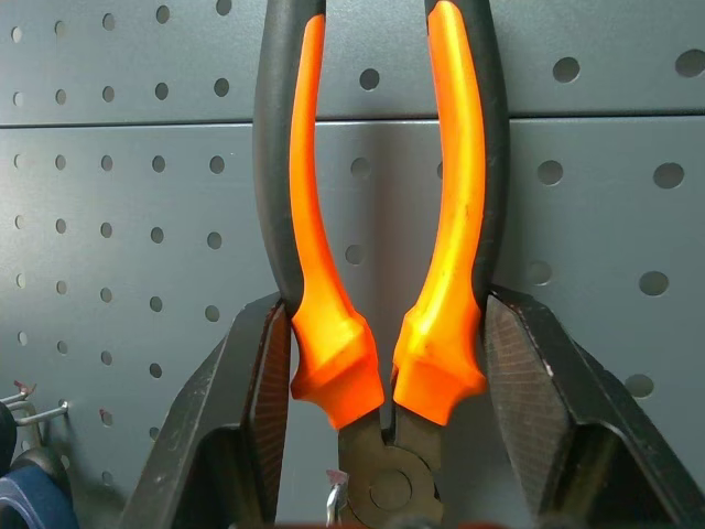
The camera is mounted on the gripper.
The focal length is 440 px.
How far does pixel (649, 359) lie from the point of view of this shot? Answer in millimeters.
105 mm.
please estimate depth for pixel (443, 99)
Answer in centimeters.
8.7 cm.
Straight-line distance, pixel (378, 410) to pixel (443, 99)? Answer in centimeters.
6.5 cm.
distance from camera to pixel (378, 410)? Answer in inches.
3.6 in.
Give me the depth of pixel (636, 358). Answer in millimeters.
106 mm.
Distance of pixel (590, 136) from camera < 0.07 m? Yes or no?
No.
